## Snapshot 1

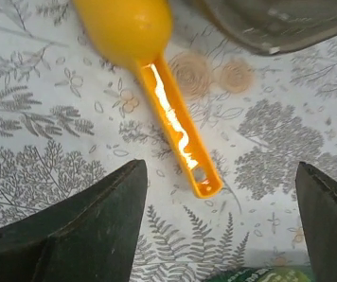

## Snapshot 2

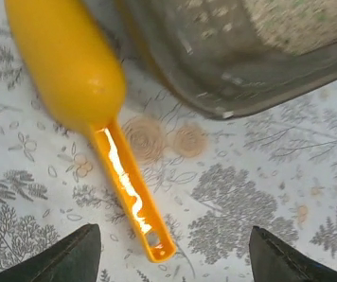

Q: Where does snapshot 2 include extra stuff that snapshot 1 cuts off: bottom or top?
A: Top.
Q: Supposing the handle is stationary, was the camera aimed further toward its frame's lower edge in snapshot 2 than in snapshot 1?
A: No.
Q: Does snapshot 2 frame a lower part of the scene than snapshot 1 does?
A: No.
